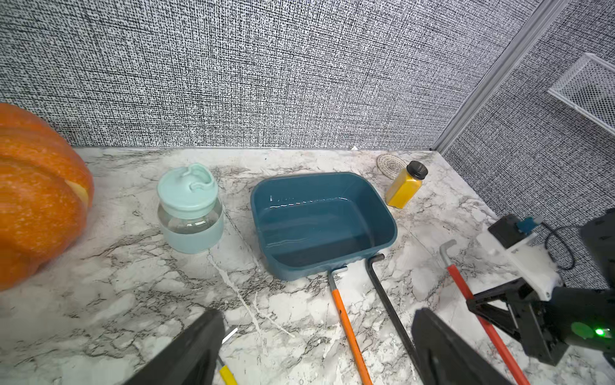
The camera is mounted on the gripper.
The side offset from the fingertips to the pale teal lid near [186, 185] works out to 6.0 in left.
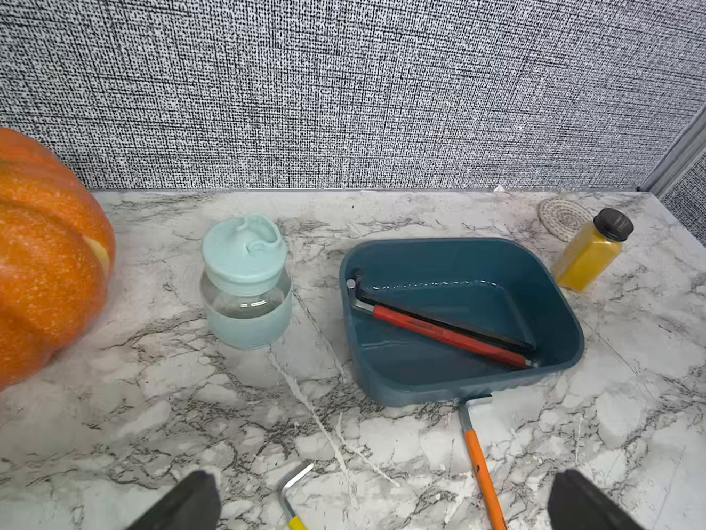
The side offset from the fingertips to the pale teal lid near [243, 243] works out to 4.2 in left.
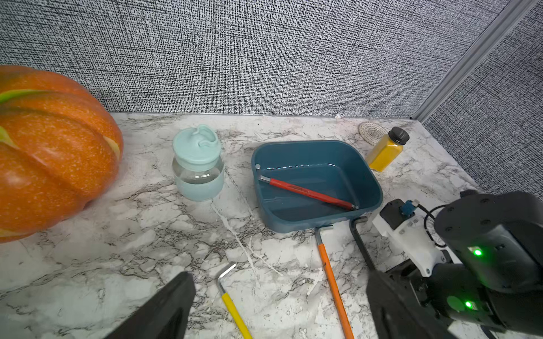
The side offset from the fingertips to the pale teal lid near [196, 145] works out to 4.5 in left.
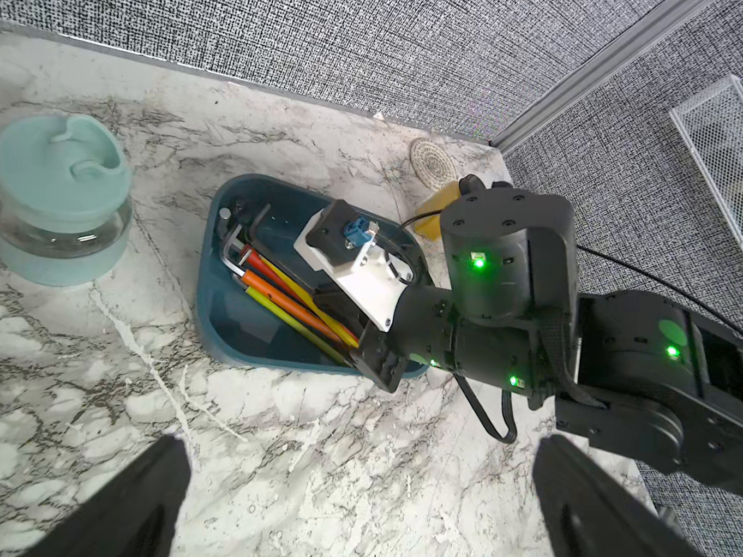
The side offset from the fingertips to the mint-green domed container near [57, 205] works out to 6.5 in left.
